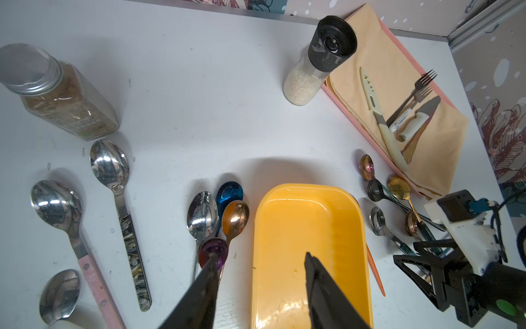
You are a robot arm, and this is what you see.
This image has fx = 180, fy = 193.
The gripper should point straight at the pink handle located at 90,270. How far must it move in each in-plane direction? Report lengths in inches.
Left 8.3 inches, down 4.9 inches.
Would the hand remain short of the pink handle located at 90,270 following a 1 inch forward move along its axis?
Yep.
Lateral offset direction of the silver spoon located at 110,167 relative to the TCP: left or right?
Left.
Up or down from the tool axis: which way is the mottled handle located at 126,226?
Down.
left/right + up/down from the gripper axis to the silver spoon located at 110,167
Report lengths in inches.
Left 7.8 inches, down 1.0 inches.
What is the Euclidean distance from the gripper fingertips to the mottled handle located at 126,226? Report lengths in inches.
9.1 inches.
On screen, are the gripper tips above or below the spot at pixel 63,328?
Above.
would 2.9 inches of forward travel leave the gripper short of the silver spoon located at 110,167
Yep.
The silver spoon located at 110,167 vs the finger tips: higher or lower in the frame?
Higher.
